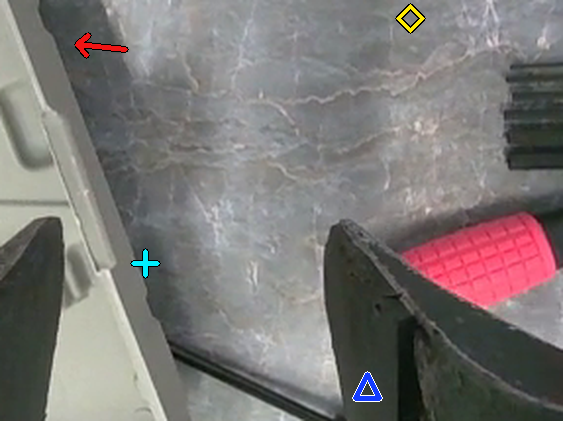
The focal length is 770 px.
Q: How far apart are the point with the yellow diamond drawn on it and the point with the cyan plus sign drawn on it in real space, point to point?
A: ~4.4 inches
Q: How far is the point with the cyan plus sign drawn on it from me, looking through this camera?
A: ~9.8 inches
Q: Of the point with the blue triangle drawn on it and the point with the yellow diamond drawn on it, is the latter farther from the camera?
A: yes
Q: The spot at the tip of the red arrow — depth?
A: ~9.0 inches
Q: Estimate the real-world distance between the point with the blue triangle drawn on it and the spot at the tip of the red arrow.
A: ~6.1 inches
